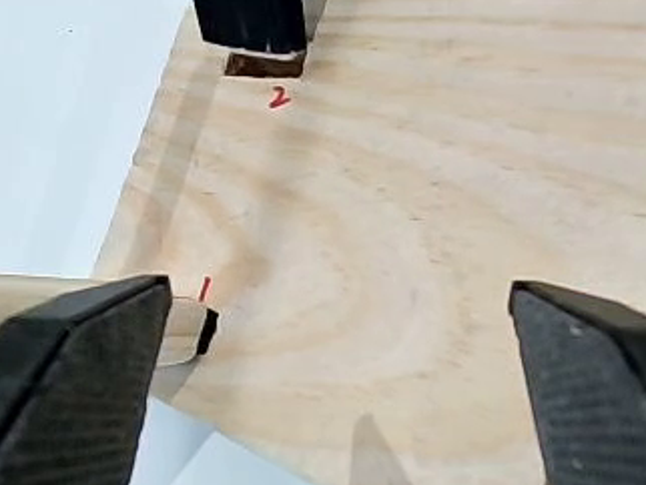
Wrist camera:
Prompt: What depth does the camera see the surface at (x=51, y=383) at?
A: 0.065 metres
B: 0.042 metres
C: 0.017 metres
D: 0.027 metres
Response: A

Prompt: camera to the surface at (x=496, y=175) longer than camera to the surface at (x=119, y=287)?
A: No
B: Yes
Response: B

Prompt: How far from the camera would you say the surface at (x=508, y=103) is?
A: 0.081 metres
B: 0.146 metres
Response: B

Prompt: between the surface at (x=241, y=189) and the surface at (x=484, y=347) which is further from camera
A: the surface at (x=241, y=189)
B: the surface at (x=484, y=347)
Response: A

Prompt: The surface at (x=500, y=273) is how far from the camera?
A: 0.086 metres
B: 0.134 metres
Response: B

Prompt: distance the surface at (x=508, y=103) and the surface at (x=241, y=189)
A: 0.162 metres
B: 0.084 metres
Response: B

